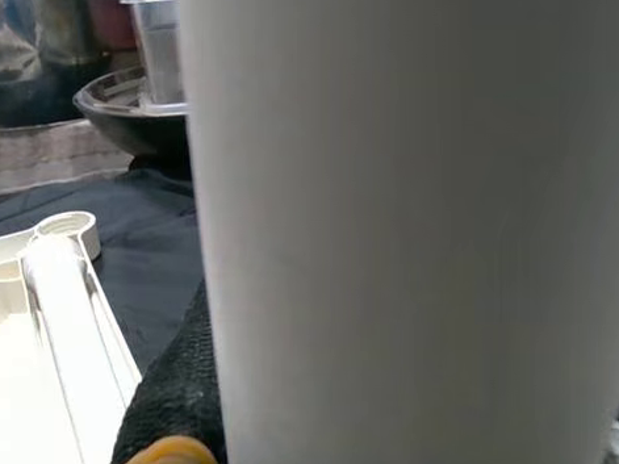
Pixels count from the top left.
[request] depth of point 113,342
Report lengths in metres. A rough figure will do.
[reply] 0.35
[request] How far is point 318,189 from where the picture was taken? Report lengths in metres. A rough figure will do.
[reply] 0.05
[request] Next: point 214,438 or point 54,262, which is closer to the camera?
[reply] point 214,438
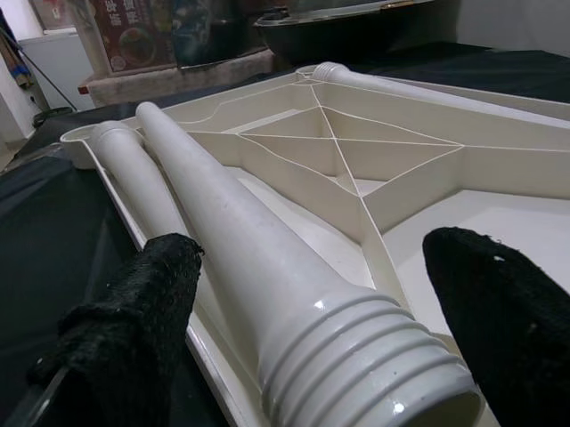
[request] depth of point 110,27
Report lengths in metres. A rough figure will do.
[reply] 0.91
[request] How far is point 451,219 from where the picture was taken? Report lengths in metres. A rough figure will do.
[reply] 0.23
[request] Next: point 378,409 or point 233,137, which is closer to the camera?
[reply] point 378,409
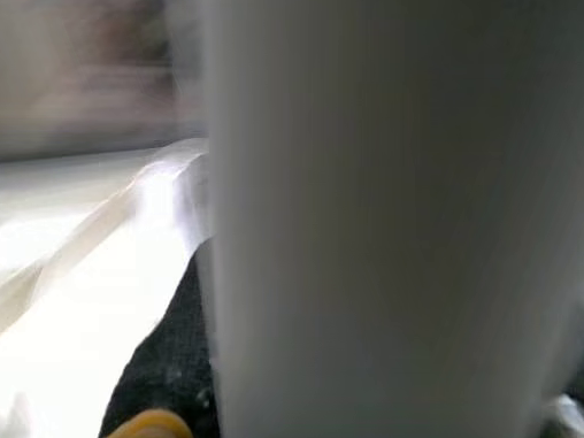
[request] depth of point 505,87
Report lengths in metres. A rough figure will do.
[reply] 0.05
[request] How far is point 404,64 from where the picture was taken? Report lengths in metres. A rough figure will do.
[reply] 0.05
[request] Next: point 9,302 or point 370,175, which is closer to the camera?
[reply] point 370,175
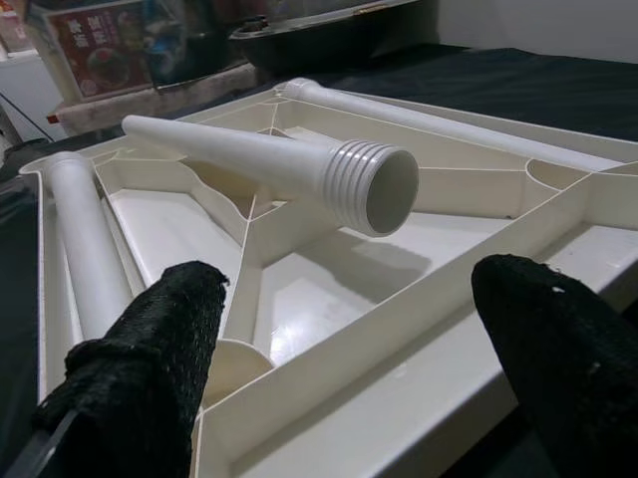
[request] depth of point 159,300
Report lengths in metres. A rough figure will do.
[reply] 0.08
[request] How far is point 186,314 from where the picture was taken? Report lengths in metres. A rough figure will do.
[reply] 0.08
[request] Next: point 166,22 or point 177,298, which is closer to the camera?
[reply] point 177,298
